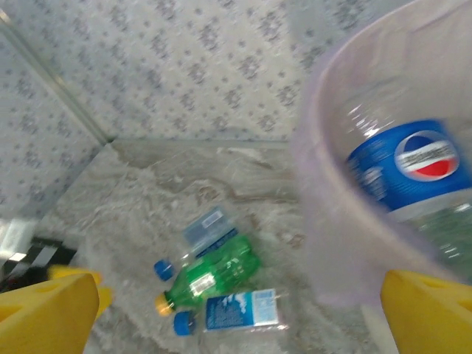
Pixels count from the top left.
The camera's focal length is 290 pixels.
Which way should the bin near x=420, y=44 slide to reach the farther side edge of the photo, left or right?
left
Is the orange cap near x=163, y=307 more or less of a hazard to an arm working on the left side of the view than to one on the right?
more
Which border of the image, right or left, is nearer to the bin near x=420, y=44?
right
